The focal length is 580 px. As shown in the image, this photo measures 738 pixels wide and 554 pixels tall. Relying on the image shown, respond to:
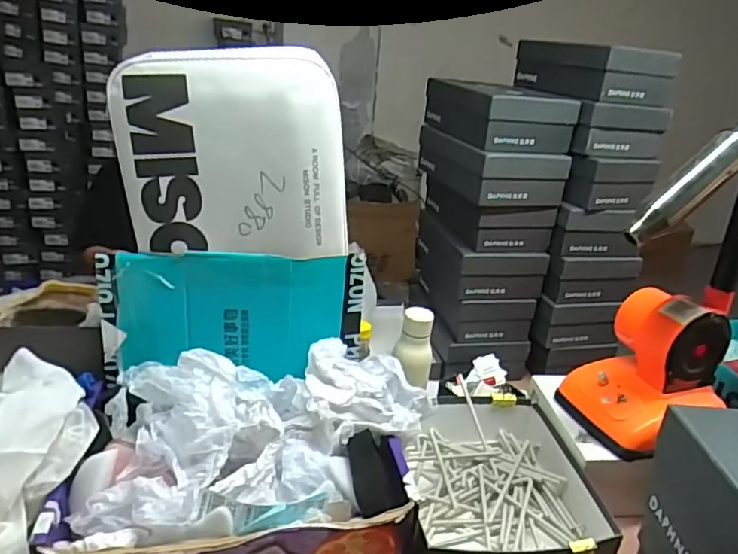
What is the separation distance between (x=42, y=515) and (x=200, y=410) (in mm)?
182

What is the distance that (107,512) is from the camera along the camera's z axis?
2.118 feet

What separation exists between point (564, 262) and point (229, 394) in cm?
67.1

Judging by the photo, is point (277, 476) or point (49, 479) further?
point (277, 476)

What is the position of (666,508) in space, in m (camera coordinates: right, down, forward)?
(0.269, 0.209, 0.516)

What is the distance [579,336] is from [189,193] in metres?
0.79

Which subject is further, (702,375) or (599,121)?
(599,121)

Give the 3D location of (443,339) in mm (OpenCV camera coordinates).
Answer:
(150, 126, 1163)

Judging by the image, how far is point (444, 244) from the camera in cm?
115.7

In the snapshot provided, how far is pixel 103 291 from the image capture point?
806 mm

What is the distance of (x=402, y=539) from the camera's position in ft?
2.25

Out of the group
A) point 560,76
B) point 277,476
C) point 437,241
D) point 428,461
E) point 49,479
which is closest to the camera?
point 49,479

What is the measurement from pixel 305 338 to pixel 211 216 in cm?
21.5

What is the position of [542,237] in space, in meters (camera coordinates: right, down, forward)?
(0.327, -0.075, 1.088)

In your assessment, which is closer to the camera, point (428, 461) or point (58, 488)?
point (58, 488)

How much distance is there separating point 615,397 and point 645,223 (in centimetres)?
27.4

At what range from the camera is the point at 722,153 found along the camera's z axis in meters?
0.73

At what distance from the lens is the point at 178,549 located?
602mm

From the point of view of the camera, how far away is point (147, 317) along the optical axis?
82.3 cm

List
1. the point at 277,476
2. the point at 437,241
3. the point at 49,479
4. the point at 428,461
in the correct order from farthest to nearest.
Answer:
the point at 437,241 > the point at 428,461 > the point at 277,476 > the point at 49,479

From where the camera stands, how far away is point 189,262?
31.62 inches

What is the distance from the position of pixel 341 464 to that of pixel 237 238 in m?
0.33

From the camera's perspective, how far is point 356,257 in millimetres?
849
